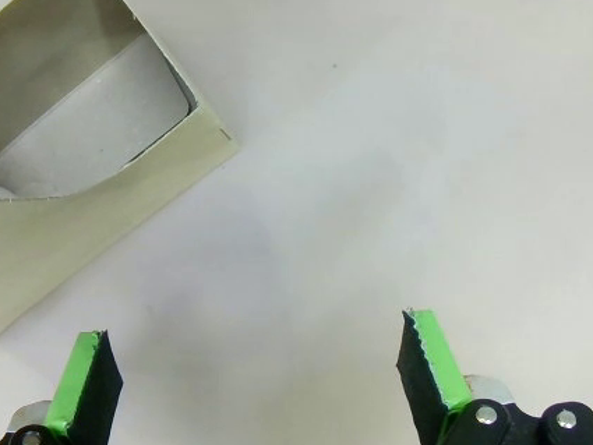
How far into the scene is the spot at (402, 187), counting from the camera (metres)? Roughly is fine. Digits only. 0.24
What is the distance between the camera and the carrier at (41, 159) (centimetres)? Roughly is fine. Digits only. 25
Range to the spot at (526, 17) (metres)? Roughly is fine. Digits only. 0.24
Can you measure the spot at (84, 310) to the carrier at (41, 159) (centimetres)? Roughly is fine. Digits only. 9
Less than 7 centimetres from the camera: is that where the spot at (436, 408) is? No.
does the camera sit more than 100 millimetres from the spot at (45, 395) Yes.
